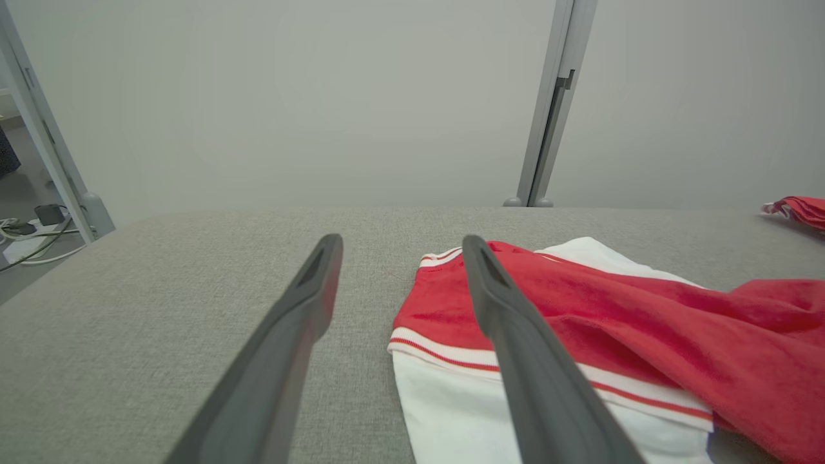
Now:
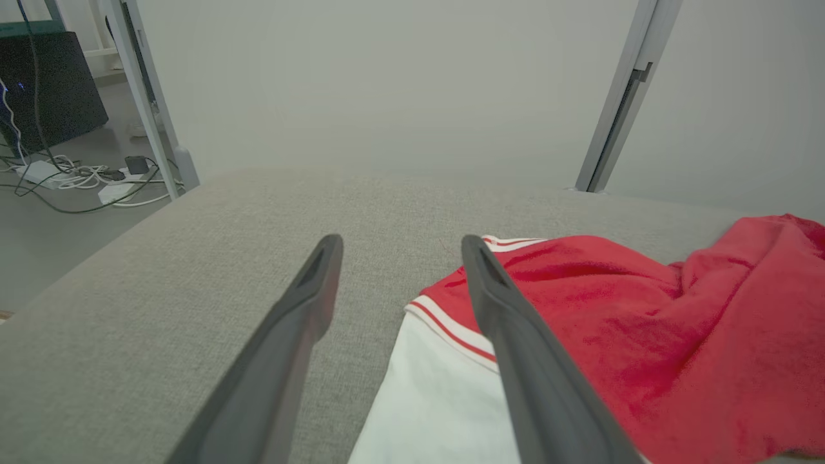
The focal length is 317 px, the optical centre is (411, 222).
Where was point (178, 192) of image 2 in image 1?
[94, 238]
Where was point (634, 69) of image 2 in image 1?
[558, 78]
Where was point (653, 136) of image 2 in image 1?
[584, 140]
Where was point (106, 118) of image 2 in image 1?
[17, 164]
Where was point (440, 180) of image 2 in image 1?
[367, 211]
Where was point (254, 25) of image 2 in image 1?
[156, 55]
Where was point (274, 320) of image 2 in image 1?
on the gripper
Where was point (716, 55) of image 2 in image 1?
[633, 58]
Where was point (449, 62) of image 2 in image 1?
[374, 82]
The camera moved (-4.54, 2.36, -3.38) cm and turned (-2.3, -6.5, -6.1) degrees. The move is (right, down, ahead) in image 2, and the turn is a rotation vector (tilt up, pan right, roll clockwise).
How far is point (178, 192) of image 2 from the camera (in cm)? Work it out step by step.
Same point in image 1: (94, 238)
Lens distortion: too large to triangulate
Depth ≈ 104.6 cm
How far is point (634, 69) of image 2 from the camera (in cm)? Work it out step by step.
Same point in image 1: (558, 78)
Lens distortion: small
Without the rotation = (558, 78) rotated by (2.3, 6.5, 6.1) degrees = (625, 72)
Disparity in x = 625 - 634 = -9 px, too small to triangulate
Depth ≈ 57.4 cm
